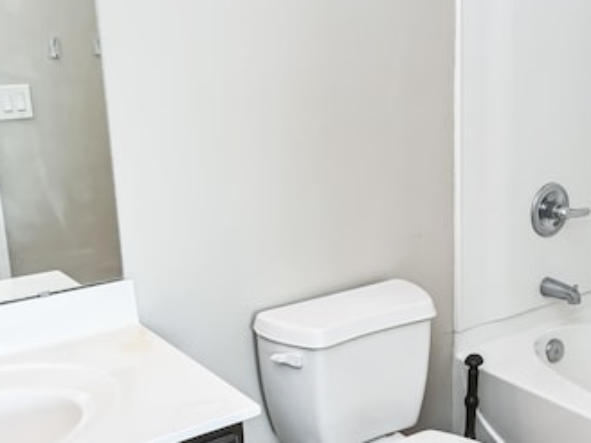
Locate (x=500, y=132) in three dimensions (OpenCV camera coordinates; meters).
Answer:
(0.61, -0.27, 2.42)

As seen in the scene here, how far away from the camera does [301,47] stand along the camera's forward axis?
6.69 ft

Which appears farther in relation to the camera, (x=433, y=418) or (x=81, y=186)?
(x=433, y=418)

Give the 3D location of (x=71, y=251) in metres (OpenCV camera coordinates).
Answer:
(-0.48, 0.07, 1.84)

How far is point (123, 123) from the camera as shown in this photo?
1825mm

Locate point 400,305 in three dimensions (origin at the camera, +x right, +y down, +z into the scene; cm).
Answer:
(27, 22, 210)

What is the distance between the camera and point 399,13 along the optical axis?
2178 mm

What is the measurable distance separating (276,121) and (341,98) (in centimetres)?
21

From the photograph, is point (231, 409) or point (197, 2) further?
point (197, 2)

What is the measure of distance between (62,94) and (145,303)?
19.5 inches

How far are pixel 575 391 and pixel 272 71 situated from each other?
3.93 ft

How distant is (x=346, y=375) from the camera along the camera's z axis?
6.69ft

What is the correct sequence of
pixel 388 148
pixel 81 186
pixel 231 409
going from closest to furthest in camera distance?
pixel 231 409 → pixel 81 186 → pixel 388 148

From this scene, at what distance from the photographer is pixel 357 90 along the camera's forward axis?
7.07 feet

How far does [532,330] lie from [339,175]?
921 mm

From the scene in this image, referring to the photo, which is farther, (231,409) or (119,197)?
(119,197)

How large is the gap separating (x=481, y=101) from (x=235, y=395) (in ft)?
4.21

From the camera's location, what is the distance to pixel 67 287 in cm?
183

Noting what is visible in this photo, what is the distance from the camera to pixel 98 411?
1.47 meters

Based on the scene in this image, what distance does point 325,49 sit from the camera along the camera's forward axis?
6.82 ft

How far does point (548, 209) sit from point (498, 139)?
1.04ft

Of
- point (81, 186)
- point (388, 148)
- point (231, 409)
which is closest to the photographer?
point (231, 409)

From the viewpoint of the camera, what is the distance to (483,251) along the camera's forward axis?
8.12 feet
